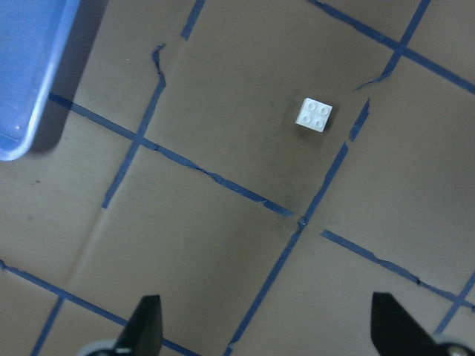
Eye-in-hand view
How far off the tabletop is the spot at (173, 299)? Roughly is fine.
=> Its height is 0 centimetres.
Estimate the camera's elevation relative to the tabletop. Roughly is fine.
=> The camera is at 43 centimetres.
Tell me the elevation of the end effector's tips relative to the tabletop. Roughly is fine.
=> I'd estimate 28 centimetres.
